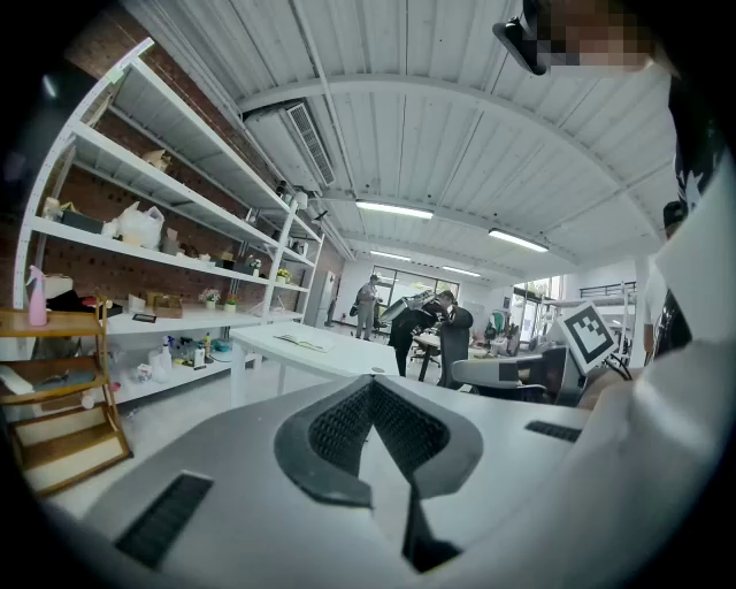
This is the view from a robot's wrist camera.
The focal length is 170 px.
Q1. Determine the distance from the white table @ x=344, y=358 to the spot at x=314, y=154. Reply in plain English.
A1. approx 2.29 m

Q2. Need to know the nearer one: the spot at x=363, y=360 or the spot at x=307, y=333. Reply in plain English.
A2. the spot at x=363, y=360

Q3. Distance of the spot at x=497, y=222 from the lens? Reply in plain English.
A3. Around 2.58 m.

